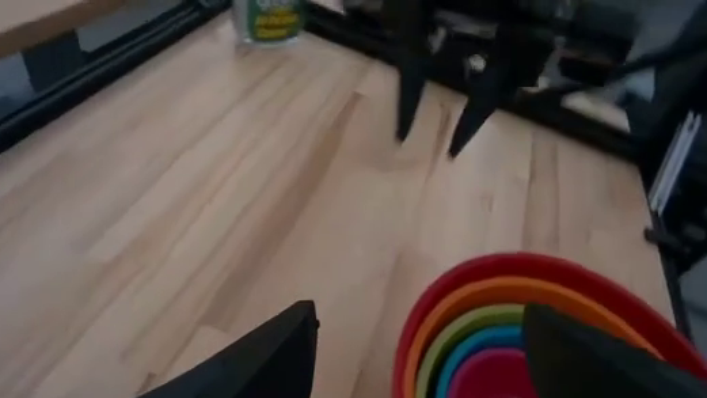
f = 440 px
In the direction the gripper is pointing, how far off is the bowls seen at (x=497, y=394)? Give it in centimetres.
19.2 centimetres.

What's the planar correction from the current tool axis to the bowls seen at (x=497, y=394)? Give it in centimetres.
Right: 7.5 centimetres / down: 17.2 centimetres.

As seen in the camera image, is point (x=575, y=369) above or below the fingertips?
Below.

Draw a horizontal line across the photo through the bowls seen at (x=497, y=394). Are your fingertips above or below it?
Above.

